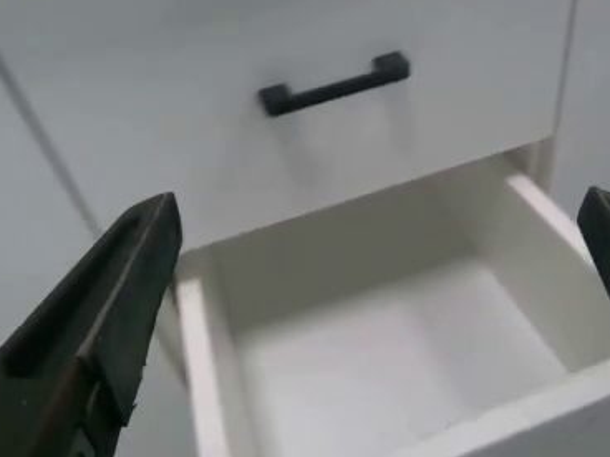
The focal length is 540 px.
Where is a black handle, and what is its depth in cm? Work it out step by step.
Position in the image: (390, 63)
Edge pixels: (262, 104), (407, 63)
Size in the image = √((407 − 262)² + (104 − 63)²) = 151 px
Physical size ≈ 9.7 cm
Depth = focal length × physical size / size in the image = 540 × 9.7 / 151 = 34.7 cm
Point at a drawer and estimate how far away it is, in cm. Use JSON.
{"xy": [154, 22], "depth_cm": 30.3}
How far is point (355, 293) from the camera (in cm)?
58.0
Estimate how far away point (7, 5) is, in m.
0.276
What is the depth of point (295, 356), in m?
0.529
